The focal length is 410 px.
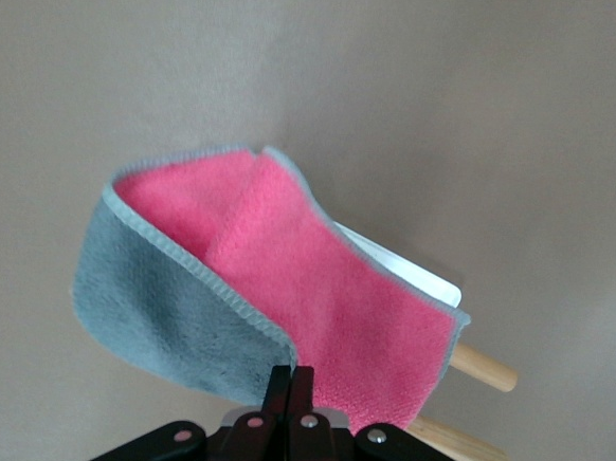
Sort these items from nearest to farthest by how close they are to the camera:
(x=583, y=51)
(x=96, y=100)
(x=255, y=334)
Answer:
1. (x=255, y=334)
2. (x=96, y=100)
3. (x=583, y=51)

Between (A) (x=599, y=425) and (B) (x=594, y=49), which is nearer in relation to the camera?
(B) (x=594, y=49)

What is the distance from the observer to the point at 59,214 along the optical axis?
29.7 centimetres

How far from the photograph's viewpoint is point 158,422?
0.33 metres

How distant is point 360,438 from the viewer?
0.354ft

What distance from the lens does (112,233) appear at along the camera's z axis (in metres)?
0.17

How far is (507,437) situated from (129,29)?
1.491 ft

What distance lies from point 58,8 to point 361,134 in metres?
0.22

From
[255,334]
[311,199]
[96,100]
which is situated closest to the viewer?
[255,334]

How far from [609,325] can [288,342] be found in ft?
1.12

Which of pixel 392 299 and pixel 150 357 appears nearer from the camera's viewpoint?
pixel 150 357

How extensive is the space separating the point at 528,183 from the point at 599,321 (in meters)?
0.15

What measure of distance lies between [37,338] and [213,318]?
0.22 metres

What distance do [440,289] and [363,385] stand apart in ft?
0.53

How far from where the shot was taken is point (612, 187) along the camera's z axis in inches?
13.27

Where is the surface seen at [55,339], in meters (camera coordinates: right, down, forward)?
(-0.191, 0.083, 0.311)

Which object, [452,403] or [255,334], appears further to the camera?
[452,403]

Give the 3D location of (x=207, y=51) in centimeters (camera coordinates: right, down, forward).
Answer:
(-7.0, -12.6, 29.0)

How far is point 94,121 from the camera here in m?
0.29

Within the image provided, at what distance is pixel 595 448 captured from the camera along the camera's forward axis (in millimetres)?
378

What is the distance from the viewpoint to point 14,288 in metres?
0.30

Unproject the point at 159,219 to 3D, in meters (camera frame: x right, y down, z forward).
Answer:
(-0.068, -0.005, 0.190)

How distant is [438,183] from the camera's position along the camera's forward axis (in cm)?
32.1
